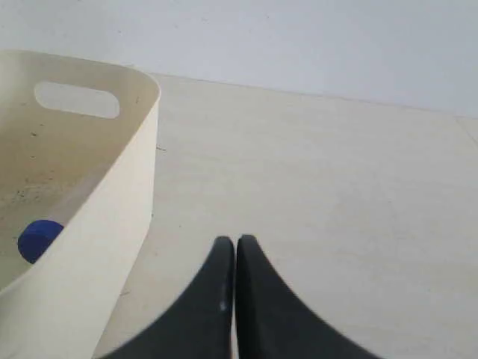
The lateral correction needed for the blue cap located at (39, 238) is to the left.
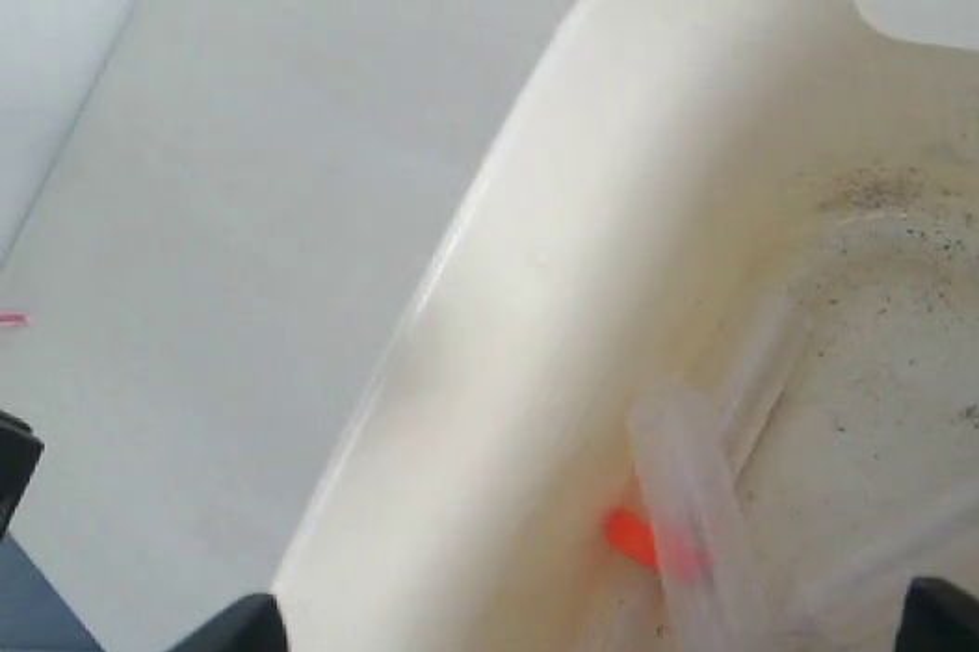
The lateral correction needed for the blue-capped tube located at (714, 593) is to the right.
